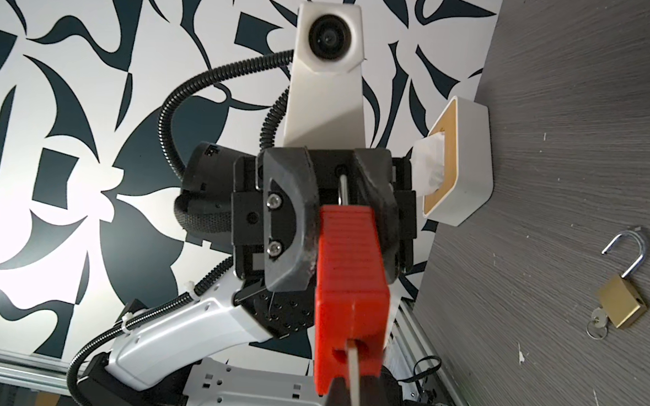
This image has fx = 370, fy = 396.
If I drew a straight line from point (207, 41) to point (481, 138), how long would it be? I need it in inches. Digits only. 20.4
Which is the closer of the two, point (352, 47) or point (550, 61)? point (352, 47)
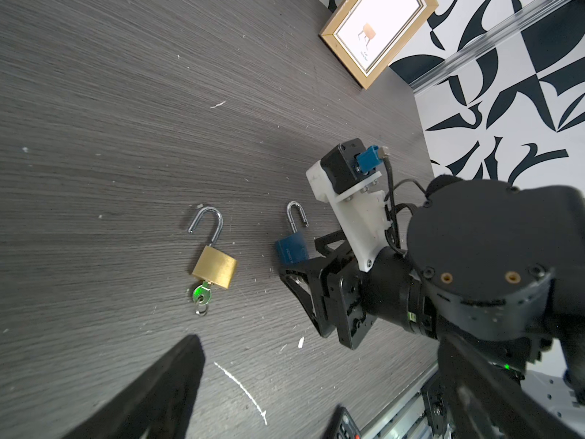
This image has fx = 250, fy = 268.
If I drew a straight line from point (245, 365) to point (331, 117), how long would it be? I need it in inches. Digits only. 14.5
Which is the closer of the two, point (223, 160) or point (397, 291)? point (397, 291)
